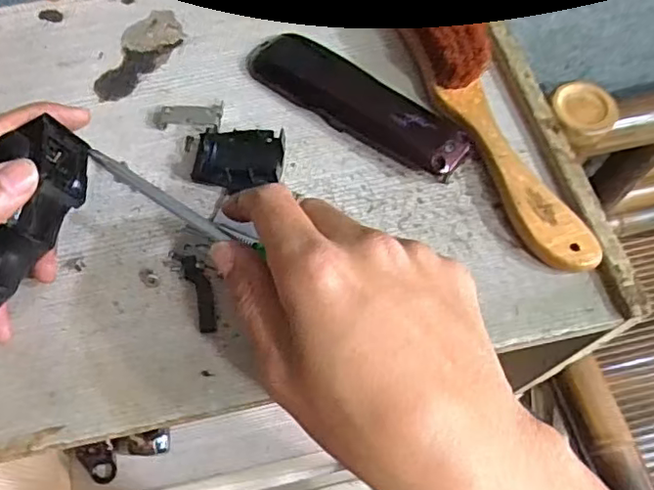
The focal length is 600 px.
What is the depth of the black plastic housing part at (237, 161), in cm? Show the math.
Endpoints: (192, 164), (284, 160)
Real size ≈ 5.3 cm
Size in the image = √((284 - 192)² + (164 - 160)²) = 92 px
Depth = focal length × real size / size in the image = 600 × 5.3 / 92 = 34.6 cm
